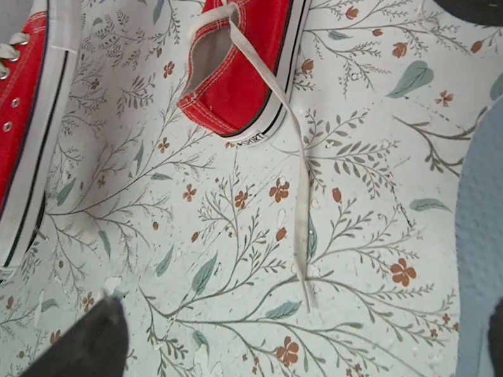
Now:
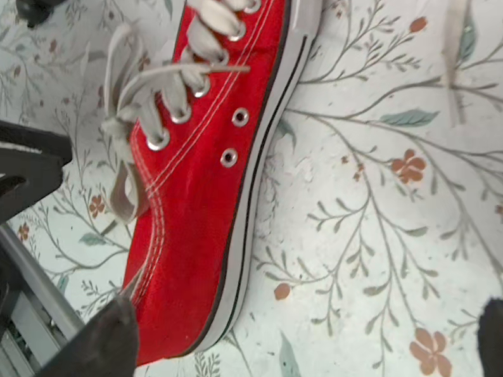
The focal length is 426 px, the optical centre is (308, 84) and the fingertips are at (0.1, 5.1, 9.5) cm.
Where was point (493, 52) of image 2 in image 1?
[328, 247]
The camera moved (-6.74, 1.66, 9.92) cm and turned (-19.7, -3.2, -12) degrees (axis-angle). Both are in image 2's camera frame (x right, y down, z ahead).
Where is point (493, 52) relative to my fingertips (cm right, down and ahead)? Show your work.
Same point in image 1: (328, 247)
Lens distortion: small
Without the rotation = (328, 247) rotated by (19.7, 3.2, 12) degrees = (332, 97)
Disparity in x = 332 − 493 = -161 px
Pixels from centre = 332 − 308 = 24 px
Depth = (focal length × move right − pixels from centre × move ahead) / disparity = (426 × (-6.74) − 24 × 9.92) / (-161) = (-2871.24 − 238.08) / (-161) = -3109.32 / (-161) = 19.3 cm
Right of the camera ≈ 8.4 cm
Down from the camera ≈ -1.3 cm
From the fingertips = (right, down, depth) − fingertips = (8.4, -1.3, 19.3) − (0.1, 5.1, 9.5) = (8.3, -6.4, 9.8) cm
Is that point where the fingertips would close? no
